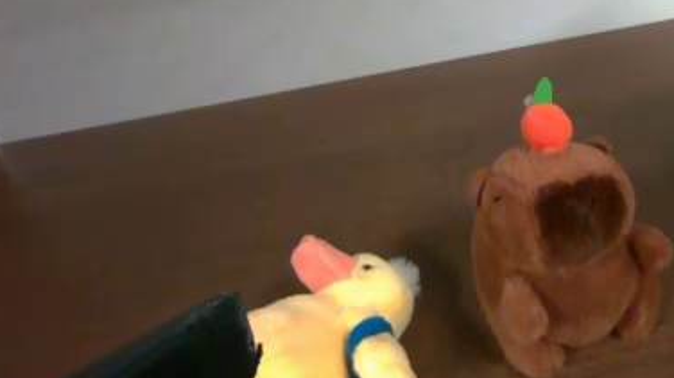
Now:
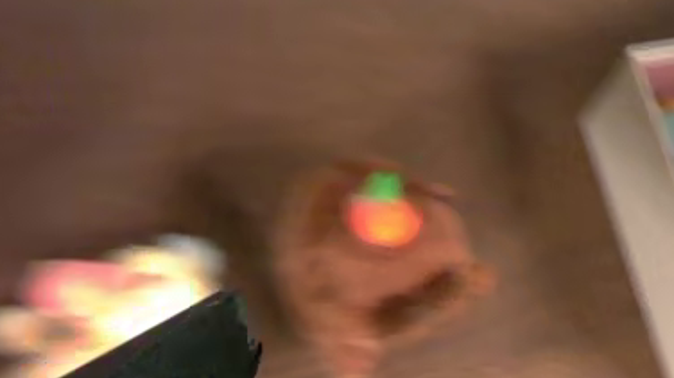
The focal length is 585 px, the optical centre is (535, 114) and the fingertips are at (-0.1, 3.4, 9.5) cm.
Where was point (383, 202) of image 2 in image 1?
[541, 105]
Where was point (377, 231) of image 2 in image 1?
[536, 128]
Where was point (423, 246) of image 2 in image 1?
[576, 147]
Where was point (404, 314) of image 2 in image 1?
[571, 219]
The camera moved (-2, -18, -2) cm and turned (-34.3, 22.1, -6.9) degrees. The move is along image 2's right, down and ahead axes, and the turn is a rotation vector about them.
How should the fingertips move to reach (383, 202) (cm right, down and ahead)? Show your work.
Match in image 1: (541, 105)
Lens distortion: small
With the camera's turn undone = (541, 105) rotated by (34.3, -22.1, 6.9) degrees = (298, -339)
Disparity in y = -339 − 202 = -541 px
Pixels from centre = -339 − 114 = -453 px
Depth = (focal length × move down − pixels from centre × move ahead) / disparity = (585 × (-18) − (-453) × (-2)) / (-541) = (-10530 − 906) / (-541) = -11436 / (-541) = 21.1 cm
Right of the camera = (x − centre x) × depth / focal length = (383 − 535) × 21.1 / 585 = -5.5 cm
Down from the camera = (y − centre y) × depth / focal length = (202 − 114) × 21.1 / 585 = 3.2 cm
From the fingertips = (right, down, depth) − fingertips = (-5.5, 3.2, 21.1) − (-0.1, 3.4, 9.5) = (-5.4, -0.2, 11.6) cm
Between the fingers? no
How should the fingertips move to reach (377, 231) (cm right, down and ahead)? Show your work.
Match in image 1: (536, 128)
Lens distortion: small
With the camera's turn undone = (536, 128) rotated by (34.3, -22.1, 6.9) degrees = (290, -304)
Disparity in y = -304 − 231 = -535 px
Pixels from centre = -304 − 114 = -418 px
Depth = (focal length × move down − pixels from centre × move ahead) / disparity = (585 × (-18) − (-418) × (-2)) / (-535) = (-10530 − 836) / (-535) = -11366 / (-535) = 21.2 cm
Right of the camera = (x − centre x) × depth / focal length = (377 − 535) × 21.2 / 585 = -5.7 cm
Down from the camera = (y − centre y) × depth / focal length = (231 − 114) × 21.2 / 585 = 4.2 cm
From the fingertips = (right, down, depth) − fingertips = (-5.7, 4.2, 21.2) − (-0.1, 3.4, 9.5) = (-5.6, 0.8, 11.7) cm
Between the fingers? no
